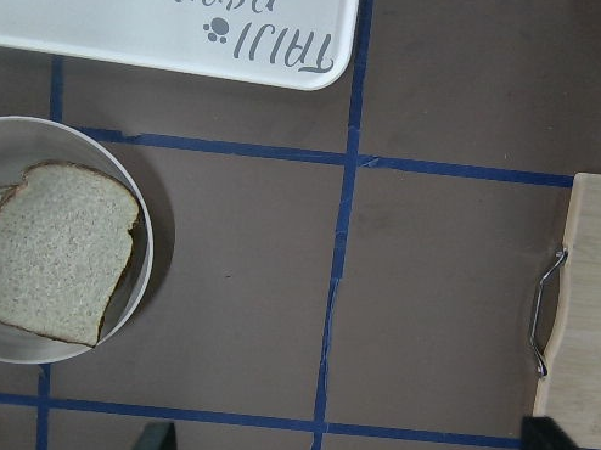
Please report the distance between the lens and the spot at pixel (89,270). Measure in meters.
around 0.433 meters
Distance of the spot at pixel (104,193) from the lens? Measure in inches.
around 17.0 inches
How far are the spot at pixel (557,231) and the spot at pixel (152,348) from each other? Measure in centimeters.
around 36.0 centimeters
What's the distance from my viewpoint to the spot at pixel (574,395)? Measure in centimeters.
around 48.2 centimeters
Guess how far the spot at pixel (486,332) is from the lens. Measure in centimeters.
around 48.9 centimeters
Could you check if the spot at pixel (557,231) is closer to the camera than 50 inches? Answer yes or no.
yes
